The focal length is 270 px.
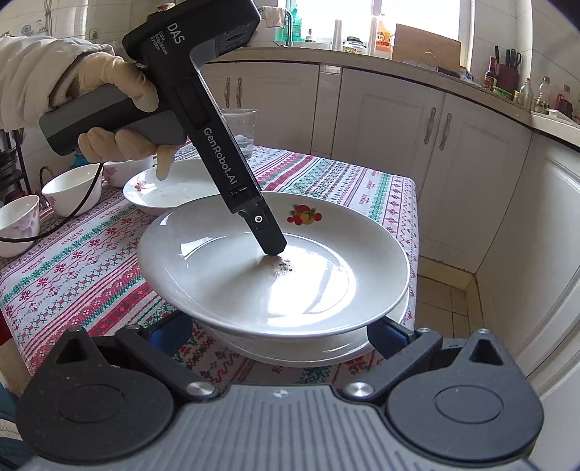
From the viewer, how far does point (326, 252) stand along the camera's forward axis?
0.19 meters

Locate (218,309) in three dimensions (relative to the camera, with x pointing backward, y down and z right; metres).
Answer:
(-0.138, 0.032, -0.033)

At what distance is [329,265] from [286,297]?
41 mm

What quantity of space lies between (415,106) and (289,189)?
71.0cm

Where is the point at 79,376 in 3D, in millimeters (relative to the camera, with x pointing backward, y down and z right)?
(-51, 34, -53)

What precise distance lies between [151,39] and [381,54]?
1387 mm

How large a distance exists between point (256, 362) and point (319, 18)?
1.67m

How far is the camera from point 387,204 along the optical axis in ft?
1.26

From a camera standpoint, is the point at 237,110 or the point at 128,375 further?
the point at 237,110

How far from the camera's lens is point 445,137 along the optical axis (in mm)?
769

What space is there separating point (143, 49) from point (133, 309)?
7.78 inches

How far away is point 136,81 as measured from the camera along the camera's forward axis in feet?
0.43

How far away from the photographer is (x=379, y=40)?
100.0cm

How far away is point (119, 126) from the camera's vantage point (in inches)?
6.19

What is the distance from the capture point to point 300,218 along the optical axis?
222 millimetres

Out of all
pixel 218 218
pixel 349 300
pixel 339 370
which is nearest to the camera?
pixel 349 300

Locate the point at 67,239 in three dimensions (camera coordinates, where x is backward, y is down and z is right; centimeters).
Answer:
(-27.6, -1.3, -28.2)

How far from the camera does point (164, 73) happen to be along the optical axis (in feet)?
0.41

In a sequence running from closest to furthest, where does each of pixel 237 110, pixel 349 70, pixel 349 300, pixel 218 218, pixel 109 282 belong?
pixel 349 300
pixel 218 218
pixel 109 282
pixel 237 110
pixel 349 70

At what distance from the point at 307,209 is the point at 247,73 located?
1.01 metres

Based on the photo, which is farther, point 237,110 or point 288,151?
point 288,151

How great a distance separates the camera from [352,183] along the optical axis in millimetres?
445

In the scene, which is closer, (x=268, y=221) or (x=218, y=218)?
(x=268, y=221)
